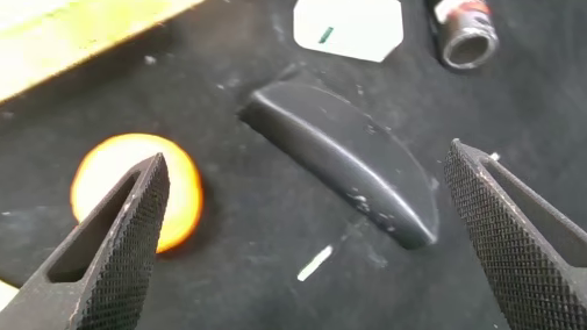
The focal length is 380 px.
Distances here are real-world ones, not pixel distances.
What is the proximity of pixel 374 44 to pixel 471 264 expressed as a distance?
0.21 m

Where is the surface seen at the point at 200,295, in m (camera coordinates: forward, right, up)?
(0.250, -0.063, -0.089)

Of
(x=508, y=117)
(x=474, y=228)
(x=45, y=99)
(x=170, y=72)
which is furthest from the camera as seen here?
(x=508, y=117)

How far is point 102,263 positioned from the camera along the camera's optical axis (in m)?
0.08

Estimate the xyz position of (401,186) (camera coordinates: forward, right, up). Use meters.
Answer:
(0.283, 0.080, -0.016)

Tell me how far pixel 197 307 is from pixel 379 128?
191 millimetres

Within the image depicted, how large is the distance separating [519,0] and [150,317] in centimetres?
50.6

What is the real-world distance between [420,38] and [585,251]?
0.34 metres

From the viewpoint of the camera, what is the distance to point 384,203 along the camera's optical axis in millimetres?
281

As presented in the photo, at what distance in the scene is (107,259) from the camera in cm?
7.8

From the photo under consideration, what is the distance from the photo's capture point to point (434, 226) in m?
0.28

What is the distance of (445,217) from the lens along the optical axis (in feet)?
1.09

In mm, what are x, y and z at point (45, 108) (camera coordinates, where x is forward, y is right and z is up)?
(250, -171, 39)

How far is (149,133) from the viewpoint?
0.27 metres

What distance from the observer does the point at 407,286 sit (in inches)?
11.90

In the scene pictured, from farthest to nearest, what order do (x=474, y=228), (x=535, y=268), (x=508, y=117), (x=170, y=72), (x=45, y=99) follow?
1. (x=508, y=117)
2. (x=170, y=72)
3. (x=45, y=99)
4. (x=474, y=228)
5. (x=535, y=268)

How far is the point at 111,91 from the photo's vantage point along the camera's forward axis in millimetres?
268

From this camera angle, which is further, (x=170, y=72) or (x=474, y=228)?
(x=170, y=72)

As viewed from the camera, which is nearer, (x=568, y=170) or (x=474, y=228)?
(x=474, y=228)

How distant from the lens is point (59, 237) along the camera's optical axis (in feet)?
0.76

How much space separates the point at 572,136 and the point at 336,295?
0.33m

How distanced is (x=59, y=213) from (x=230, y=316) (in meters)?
0.13

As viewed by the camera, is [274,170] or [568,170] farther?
[568,170]
